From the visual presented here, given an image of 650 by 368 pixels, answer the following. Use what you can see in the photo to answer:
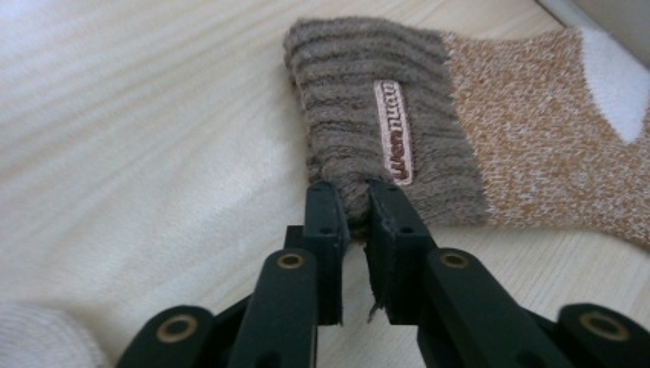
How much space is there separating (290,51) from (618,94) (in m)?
0.171

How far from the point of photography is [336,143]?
10.4cm

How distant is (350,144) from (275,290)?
0.057 meters

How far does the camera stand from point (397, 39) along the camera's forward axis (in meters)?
0.138

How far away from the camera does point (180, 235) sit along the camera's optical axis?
10.8cm

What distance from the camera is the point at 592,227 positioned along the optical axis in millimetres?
146

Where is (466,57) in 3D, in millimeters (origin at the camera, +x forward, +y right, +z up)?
(157, 67, 60)

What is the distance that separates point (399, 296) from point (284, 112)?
0.274ft

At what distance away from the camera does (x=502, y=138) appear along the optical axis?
136 millimetres

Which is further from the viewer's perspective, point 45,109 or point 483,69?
point 483,69

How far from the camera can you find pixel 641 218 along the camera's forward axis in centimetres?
14.8

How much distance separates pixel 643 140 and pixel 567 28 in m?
0.069

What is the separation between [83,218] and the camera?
0.103 metres

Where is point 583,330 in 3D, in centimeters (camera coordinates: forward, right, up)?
(5.4, 4.2, -2.4)

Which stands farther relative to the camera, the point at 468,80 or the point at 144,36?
the point at 468,80

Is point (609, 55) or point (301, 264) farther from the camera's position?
point (609, 55)

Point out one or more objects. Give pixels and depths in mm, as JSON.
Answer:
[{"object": "woven label", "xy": [393, 132], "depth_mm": 116}]

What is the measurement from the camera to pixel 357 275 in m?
0.099
